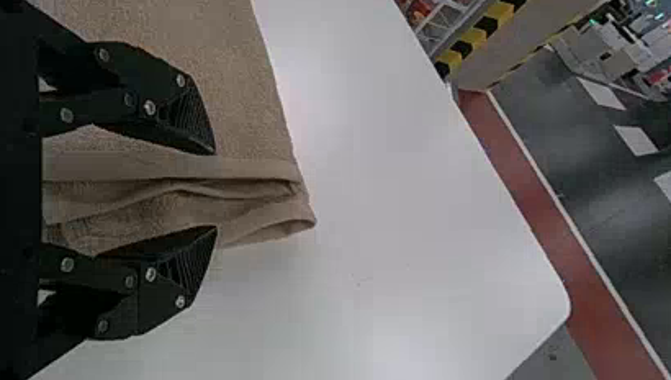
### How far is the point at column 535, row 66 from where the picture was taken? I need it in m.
I'd estimate 4.547 m.

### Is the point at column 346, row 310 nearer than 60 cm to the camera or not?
yes

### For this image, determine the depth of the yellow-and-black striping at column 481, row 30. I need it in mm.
About 2116 mm.

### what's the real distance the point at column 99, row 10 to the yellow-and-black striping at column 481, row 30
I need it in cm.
Looks like 229.4 cm.

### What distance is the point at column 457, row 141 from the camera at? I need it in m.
Around 0.489 m.

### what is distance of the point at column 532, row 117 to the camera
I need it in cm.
About 343.8 cm.

